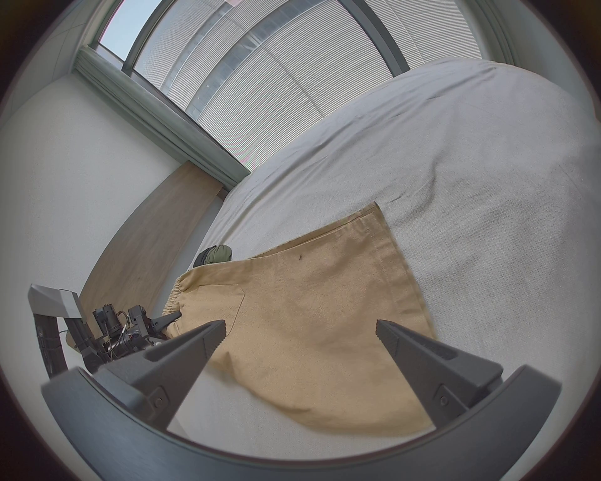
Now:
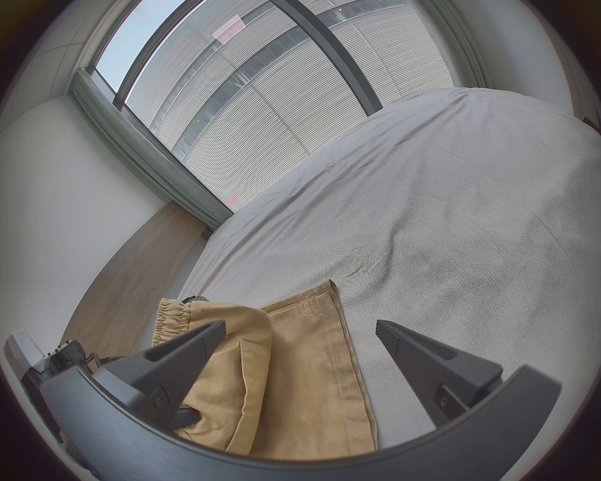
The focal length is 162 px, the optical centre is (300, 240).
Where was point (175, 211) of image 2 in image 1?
[191, 171]
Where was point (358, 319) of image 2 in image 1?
[406, 237]
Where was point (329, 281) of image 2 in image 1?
[373, 203]
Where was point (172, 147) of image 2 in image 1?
[186, 107]
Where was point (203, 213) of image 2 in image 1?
[220, 172]
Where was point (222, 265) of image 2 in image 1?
[244, 214]
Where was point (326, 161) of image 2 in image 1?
[353, 114]
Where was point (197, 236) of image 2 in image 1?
[213, 195]
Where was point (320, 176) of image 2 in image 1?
[348, 126]
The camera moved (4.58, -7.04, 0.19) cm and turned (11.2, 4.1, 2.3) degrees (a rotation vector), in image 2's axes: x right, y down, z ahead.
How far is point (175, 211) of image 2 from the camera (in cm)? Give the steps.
Match in image 1: (191, 171)
Lens distortion: too large to triangulate
Depth by eye ≈ 114.0 cm
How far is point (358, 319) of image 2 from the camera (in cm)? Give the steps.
Match in image 1: (406, 237)
Lens distortion: too large to triangulate
Depth by eye ≈ 17.8 cm
